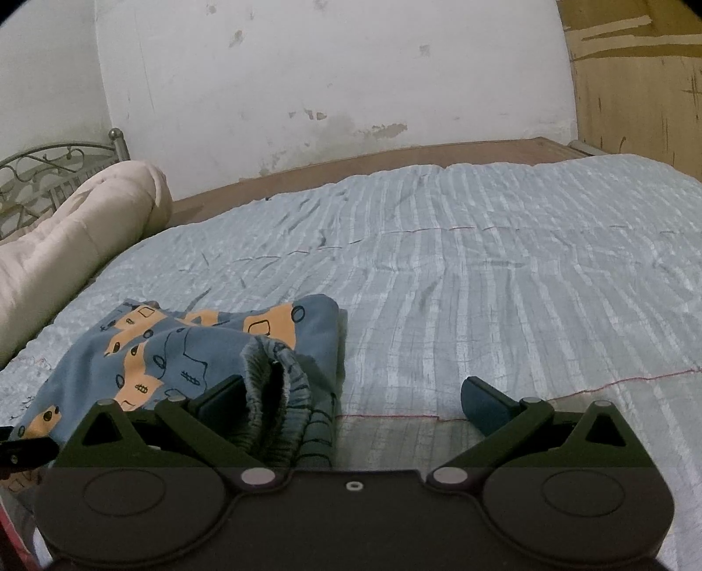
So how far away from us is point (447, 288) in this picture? I'd estimate 0.23 m.
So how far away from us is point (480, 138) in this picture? I'd estimate 1.16 m.
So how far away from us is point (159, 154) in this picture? I'd estimate 1.45 m.
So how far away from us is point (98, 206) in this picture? I'd estimate 0.61 m.
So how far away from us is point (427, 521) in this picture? I'd estimate 0.04 m.
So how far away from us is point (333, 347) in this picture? I'd estimate 0.19 m.
